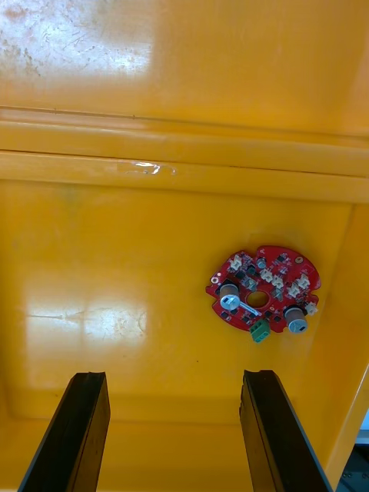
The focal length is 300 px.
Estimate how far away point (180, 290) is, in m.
0.26
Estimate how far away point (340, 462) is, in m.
0.26
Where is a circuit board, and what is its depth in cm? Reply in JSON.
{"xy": [282, 279], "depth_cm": 24.8}
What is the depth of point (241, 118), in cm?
21.2
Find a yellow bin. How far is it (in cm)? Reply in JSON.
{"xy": [123, 164], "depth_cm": 16.1}
